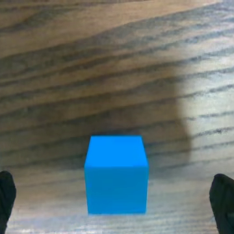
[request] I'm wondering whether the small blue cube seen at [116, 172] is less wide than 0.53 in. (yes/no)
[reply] No.
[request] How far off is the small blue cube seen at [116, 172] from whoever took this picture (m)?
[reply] 0.084 m, roughly.
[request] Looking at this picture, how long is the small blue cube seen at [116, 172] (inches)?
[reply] I make the small blue cube seen at [116, 172] about 1.4 in.
